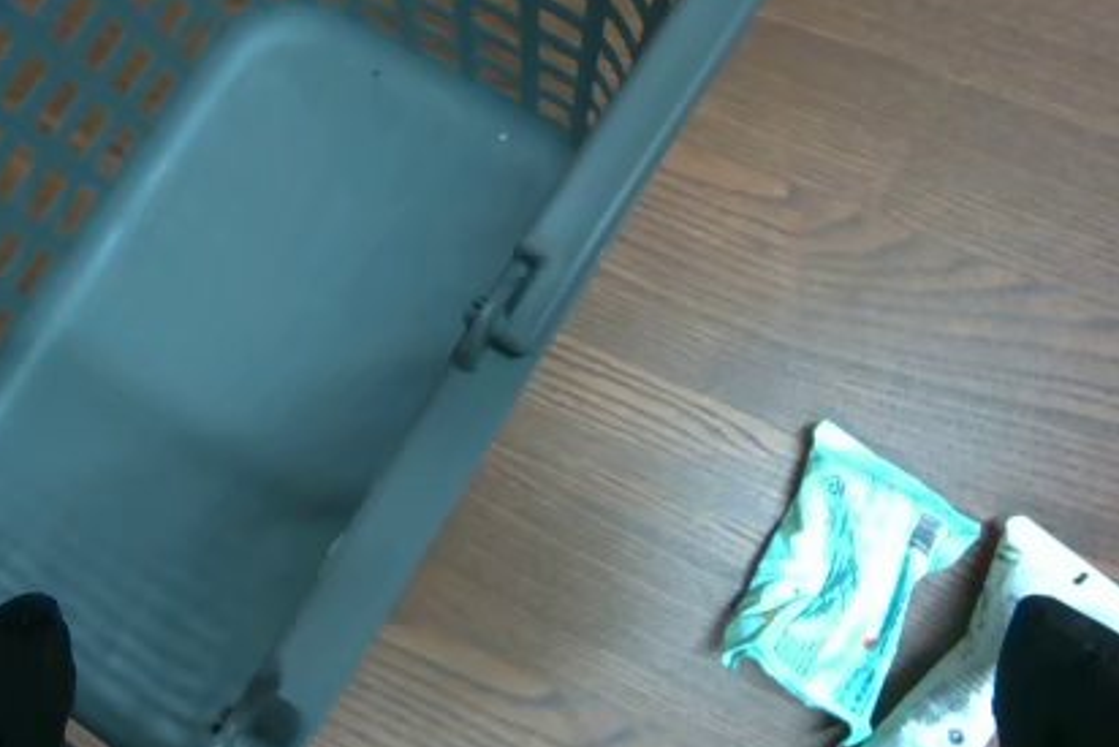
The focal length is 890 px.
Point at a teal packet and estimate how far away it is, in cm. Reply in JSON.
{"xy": [873, 531], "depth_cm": 40.3}
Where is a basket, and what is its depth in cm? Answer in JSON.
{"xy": [161, 131], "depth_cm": 46.8}
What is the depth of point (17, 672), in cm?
8.6
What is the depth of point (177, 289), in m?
0.464
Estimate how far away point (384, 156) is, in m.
0.470
